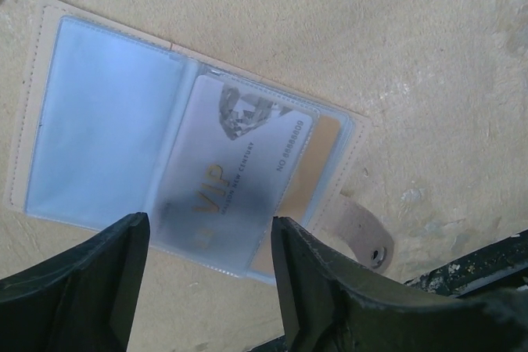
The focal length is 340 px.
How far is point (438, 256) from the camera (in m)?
0.193
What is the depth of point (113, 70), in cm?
14.8
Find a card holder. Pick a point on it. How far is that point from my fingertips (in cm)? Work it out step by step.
Where the fingertips would meet: pixel (209, 221), depth ≈ 14.8 cm
Card holder: pixel (159, 133), depth ≈ 15.5 cm
Forward = object depth − fingertip depth = 15.5 − 14.8 = 0.7 cm
Right of the fingertips ≈ -2.4 cm
Down from the fingertips ≈ -3.9 cm
Total distance = √(forward² + right² + down²) = √(0.7² + (-2.4)² + (-3.9)²) = 4.6 cm
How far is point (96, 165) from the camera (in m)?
0.161
